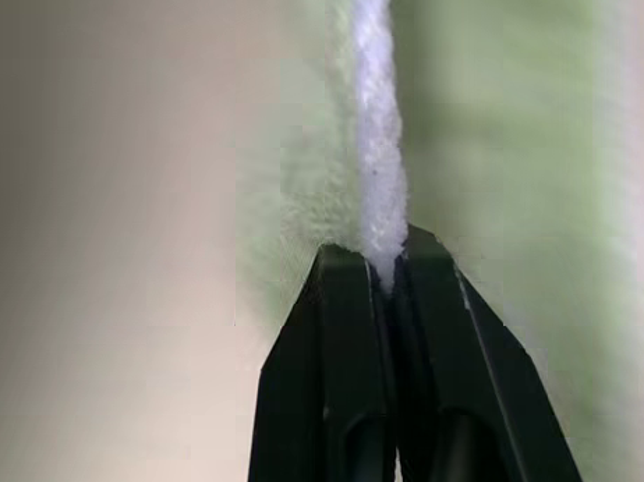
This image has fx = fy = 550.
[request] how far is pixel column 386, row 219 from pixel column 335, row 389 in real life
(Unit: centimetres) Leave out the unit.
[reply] 3.0
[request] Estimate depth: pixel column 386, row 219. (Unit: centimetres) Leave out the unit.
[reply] 8.2
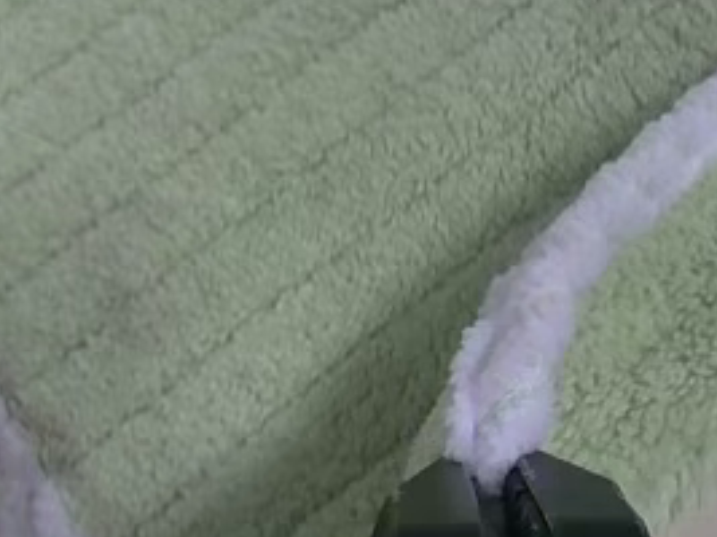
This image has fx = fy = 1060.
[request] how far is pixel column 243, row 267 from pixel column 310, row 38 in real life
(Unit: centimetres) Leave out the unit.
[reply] 3.5
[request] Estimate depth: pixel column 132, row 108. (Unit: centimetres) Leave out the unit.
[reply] 15.0
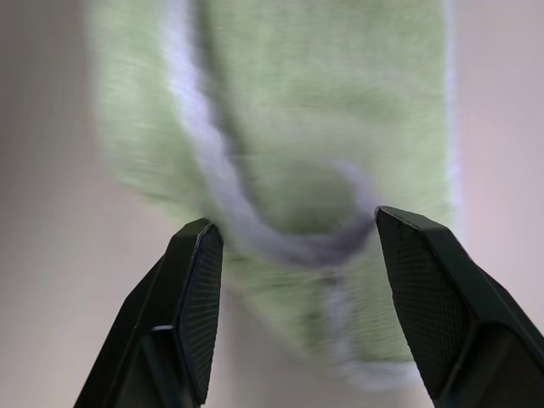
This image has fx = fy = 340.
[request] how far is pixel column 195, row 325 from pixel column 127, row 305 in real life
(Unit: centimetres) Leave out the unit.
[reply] 1.4
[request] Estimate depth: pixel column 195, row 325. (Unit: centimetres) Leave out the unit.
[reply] 6.7
